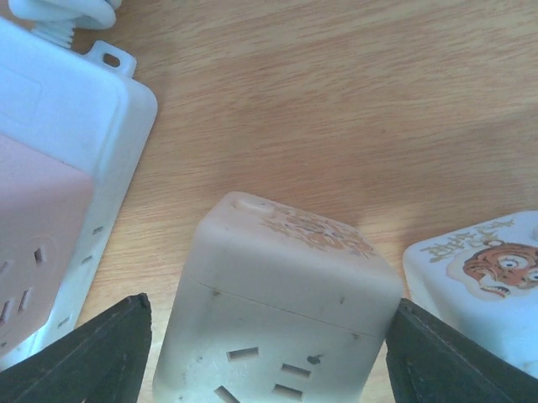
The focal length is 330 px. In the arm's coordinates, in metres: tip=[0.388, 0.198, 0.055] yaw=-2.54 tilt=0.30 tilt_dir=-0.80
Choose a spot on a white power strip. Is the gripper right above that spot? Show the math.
White power strip: at (71, 107)
Going straight down, the gripper lands at: (268, 316)
Offset right in the picture ≈ -0.062 m
Offset up in the picture ≈ 0.062 m
Picture right, in the arm's axes = (cos(yaw), sin(yaw)) = (cos(-2.54), sin(-2.54)) = (-0.824, -0.566)
Picture up, in the arm's axes = (-sin(yaw), cos(yaw)) = (0.566, -0.824)
Move = offset right * picture right + offset up * picture up = -0.062 * (-0.824, -0.566) + 0.062 * (0.566, -0.824) = (0.086, -0.016) m
Goal = tip + move = (0.388, 0.198) + (0.086, -0.016) = (0.474, 0.182) m
Distance to move = sqrt(0.086^2 + (-0.016)^2) = 0.087 m
Lined up (within 0.02 m)? 0.087 >= 0.02, so no
